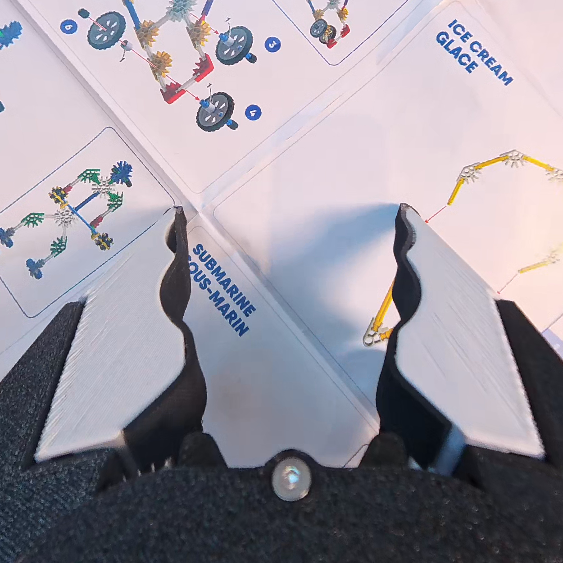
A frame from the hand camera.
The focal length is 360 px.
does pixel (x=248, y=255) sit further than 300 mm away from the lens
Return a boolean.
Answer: false
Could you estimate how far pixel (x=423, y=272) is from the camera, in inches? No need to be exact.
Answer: Maybe 4 in.
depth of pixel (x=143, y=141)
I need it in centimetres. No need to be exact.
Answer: The camera is 15 cm from pixel (x=143, y=141).
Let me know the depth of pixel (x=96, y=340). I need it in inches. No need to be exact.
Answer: 3 in, roughly.
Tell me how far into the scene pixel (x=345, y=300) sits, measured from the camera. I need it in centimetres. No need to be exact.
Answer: Depth: 15 cm.
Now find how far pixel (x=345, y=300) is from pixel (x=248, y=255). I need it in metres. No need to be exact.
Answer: Around 0.04 m.
